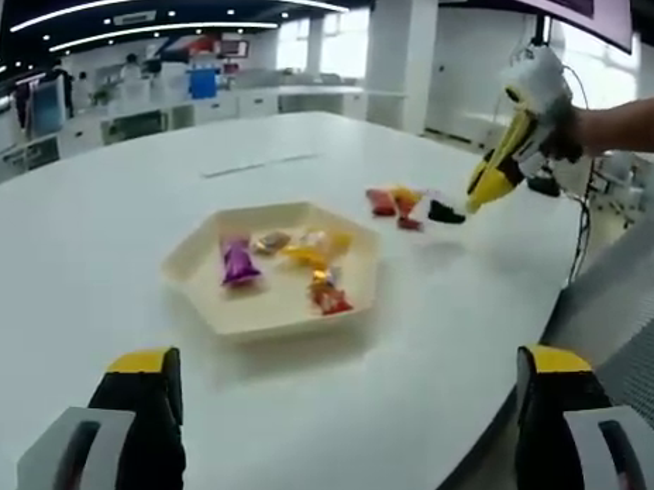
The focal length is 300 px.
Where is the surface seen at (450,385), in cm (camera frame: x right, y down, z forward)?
(9.1, 10.9, 19.5)

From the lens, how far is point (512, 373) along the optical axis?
19.6 cm

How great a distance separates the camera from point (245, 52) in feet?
15.05

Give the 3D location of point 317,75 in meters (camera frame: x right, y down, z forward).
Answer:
(-0.186, -2.721, 4.250)

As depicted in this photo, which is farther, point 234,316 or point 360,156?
point 360,156

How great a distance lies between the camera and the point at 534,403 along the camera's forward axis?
0.06 meters

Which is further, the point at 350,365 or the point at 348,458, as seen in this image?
the point at 350,365

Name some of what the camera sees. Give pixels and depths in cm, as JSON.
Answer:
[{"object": "dark packet", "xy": [446, 213], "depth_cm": 34.1}, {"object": "hexagonal tray", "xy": [200, 285], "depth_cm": 27.3}]

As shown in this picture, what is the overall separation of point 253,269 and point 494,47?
5.27 m

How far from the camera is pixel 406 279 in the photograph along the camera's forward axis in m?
0.31

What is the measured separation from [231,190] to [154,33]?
6848mm

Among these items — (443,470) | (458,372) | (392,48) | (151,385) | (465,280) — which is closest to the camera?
(151,385)

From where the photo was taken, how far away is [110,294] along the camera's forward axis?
25.2 centimetres

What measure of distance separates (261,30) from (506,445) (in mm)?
6983

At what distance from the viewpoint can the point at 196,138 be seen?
83.1 centimetres

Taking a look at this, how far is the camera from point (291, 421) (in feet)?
0.56

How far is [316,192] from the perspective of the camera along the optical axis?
1.622 feet

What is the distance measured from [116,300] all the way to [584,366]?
35.3 centimetres
